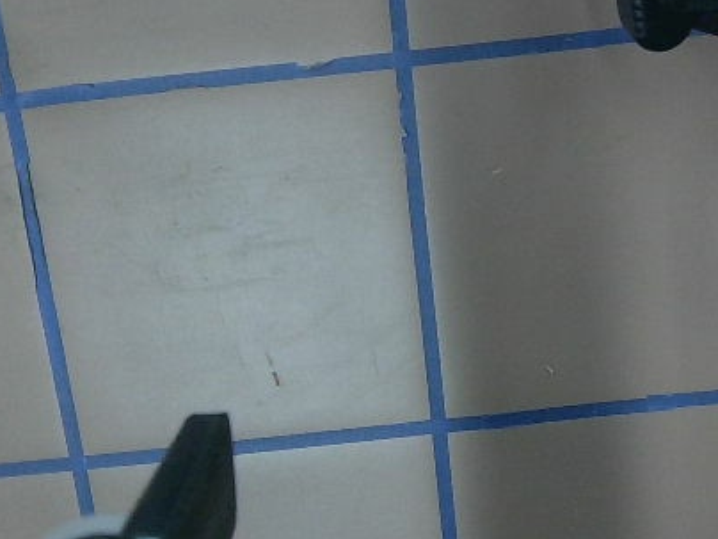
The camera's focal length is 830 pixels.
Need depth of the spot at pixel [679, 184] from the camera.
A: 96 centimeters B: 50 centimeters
B
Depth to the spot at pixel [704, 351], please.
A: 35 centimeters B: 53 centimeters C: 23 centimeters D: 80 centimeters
B
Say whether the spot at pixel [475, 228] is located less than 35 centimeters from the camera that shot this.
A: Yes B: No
B
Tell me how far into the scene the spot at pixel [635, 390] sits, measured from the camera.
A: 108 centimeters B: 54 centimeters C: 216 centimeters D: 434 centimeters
B
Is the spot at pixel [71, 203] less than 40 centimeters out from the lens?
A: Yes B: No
B
